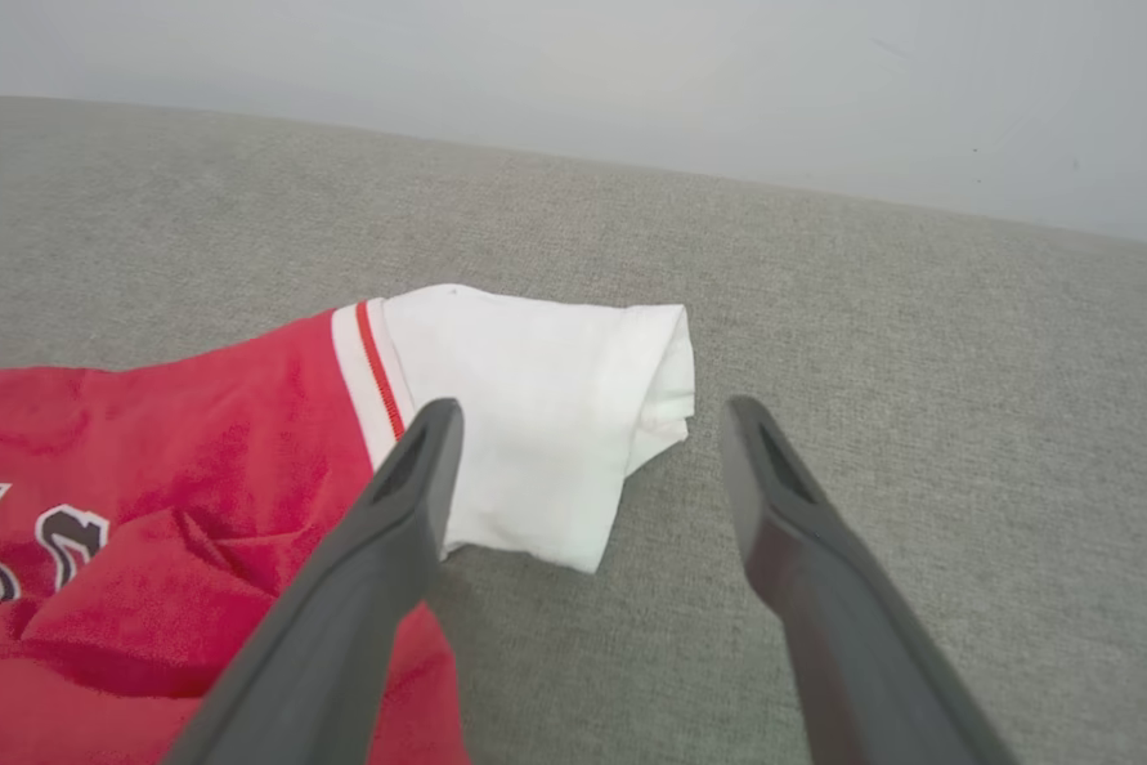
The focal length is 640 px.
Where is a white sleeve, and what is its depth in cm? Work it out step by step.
Pixel: (564, 376)
Edges: (513, 550), (536, 302)
Size in the image = √((536 - 513)² + (550 - 302)²) = 249 px
Physical size ≈ 7.3 cm
Depth = focal length · physical size / size in the image = 640 · 7.3 / 249 = 18.8 cm
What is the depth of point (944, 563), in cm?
19.4
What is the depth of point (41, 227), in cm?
31.3
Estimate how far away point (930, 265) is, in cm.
29.7
